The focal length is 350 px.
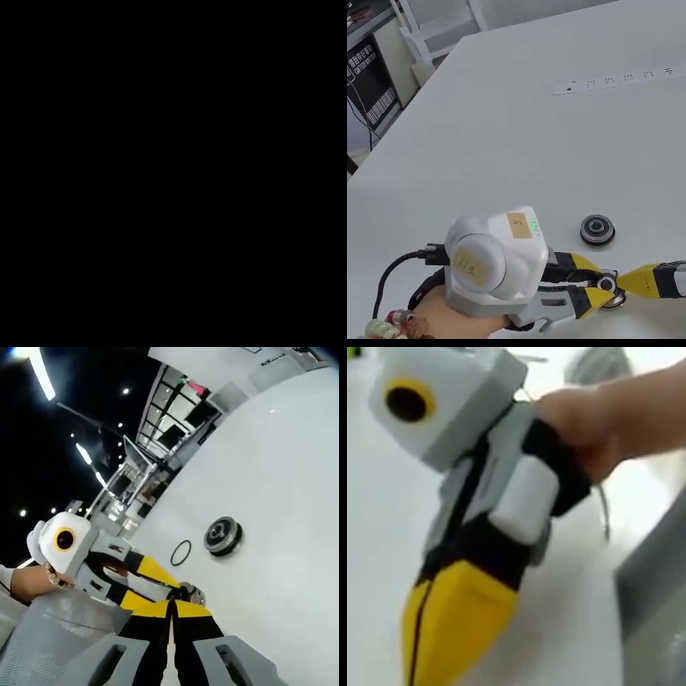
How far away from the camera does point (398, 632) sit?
169mm

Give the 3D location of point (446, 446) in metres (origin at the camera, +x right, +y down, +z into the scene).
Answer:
(-0.037, -0.039, 0.186)

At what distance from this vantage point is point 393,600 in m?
0.189

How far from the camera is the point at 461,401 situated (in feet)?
0.540

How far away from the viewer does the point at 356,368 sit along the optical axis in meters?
1.212

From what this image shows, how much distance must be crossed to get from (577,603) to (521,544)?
0.098m

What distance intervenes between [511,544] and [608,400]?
0.133m

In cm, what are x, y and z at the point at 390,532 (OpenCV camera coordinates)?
(-9.4, 1.2, 24.9)

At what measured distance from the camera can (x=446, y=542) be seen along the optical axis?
0.525ft

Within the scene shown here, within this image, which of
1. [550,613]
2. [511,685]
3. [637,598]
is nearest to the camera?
[511,685]

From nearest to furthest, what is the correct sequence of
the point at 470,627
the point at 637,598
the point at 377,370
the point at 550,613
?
1. the point at 470,627
2. the point at 550,613
3. the point at 637,598
4. the point at 377,370

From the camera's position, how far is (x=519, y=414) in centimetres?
16.7

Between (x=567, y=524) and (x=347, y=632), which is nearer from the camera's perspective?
(x=347, y=632)

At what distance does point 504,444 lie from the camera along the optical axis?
0.524ft

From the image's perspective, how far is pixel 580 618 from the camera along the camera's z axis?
205mm

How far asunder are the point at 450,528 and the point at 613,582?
13.3cm

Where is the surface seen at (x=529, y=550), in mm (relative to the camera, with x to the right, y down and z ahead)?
(5, 13, 139)

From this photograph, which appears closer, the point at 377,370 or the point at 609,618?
the point at 609,618

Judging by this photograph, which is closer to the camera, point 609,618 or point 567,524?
point 609,618

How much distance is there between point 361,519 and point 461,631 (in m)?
0.181

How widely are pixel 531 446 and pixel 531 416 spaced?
0.062 ft

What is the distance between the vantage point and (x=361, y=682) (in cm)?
13.7

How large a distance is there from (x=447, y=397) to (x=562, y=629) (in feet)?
0.458
